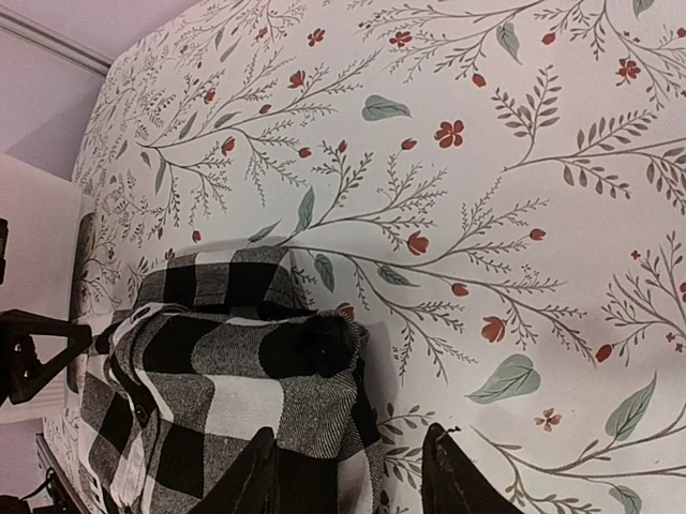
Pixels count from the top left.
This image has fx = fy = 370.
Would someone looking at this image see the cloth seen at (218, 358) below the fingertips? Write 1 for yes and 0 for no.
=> 0
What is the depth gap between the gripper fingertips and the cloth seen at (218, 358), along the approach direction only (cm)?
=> 6.1 centimetres
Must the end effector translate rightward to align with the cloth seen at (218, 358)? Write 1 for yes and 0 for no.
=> 0
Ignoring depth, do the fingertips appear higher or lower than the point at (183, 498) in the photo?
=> higher
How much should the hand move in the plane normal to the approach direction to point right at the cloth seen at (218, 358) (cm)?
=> left: 6.0 centimetres, down: 2.3 centimetres
